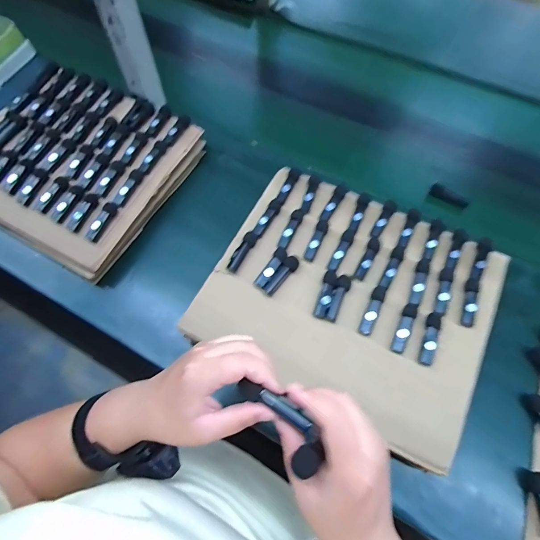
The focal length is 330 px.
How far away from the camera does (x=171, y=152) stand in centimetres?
54.6

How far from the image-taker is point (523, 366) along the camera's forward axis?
442 mm

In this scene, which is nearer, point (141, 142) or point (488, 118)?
point (141, 142)

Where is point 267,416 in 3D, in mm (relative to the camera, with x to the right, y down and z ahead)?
(-2, 116, 264)

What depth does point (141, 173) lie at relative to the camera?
524 millimetres

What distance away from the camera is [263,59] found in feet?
2.943

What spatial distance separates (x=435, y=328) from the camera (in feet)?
1.353

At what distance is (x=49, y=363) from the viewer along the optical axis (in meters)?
1.162

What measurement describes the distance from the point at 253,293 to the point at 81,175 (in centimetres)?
33.7

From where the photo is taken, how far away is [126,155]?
1.752 ft

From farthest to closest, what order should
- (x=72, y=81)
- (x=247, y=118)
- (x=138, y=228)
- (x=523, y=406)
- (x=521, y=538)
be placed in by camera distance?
(x=247, y=118), (x=72, y=81), (x=138, y=228), (x=523, y=406), (x=521, y=538)

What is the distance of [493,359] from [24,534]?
511mm

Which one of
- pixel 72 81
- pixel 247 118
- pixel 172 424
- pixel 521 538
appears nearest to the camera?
pixel 172 424

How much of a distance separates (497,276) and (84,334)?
4.074 feet

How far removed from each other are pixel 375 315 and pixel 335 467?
0.706 feet

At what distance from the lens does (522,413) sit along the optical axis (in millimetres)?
417

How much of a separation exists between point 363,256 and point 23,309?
127.5 centimetres

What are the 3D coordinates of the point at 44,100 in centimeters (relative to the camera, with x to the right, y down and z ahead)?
(-39.8, -30.0, 58.8)

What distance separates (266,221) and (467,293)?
11.13 inches

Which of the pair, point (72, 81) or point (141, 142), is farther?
point (72, 81)

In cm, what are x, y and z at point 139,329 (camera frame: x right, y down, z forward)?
(-21.0, 9.6, 53.5)

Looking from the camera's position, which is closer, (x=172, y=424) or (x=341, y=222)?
(x=172, y=424)

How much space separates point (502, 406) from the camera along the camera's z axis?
417 mm
